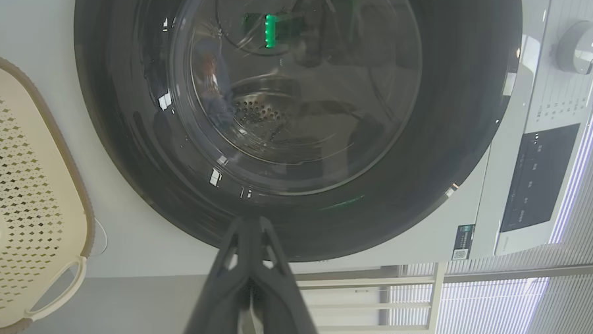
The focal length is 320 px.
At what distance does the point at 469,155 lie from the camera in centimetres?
39.0

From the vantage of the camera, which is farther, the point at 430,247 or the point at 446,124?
the point at 430,247

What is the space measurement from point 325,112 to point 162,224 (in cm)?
30.2

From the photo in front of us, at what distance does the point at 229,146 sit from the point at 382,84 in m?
0.21

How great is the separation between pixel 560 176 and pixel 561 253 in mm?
362

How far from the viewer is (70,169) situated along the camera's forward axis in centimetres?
43.5

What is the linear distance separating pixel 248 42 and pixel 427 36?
0.652 ft

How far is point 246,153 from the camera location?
0.45 m

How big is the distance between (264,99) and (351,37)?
0.408 ft

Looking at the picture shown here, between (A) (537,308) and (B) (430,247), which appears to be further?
(A) (537,308)

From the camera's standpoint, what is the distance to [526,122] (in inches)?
16.58

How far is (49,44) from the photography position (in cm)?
37.2

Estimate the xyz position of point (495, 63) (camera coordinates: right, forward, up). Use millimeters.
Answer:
(202, 350, 104)

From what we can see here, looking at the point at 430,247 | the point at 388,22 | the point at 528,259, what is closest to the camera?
the point at 388,22

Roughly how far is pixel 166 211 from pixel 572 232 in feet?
2.62

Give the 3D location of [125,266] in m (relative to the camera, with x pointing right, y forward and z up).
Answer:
(-0.301, 0.525, -0.177)

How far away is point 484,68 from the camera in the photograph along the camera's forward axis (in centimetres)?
35.5

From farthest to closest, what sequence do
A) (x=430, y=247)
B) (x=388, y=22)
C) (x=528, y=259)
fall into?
(x=528, y=259) > (x=430, y=247) > (x=388, y=22)

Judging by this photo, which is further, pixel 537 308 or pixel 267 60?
pixel 537 308

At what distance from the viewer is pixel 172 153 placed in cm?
40.9

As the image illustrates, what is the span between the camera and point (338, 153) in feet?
1.43

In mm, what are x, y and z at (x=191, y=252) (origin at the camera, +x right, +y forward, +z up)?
(-172, 509, -143)

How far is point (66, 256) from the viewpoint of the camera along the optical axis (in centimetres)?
42.4
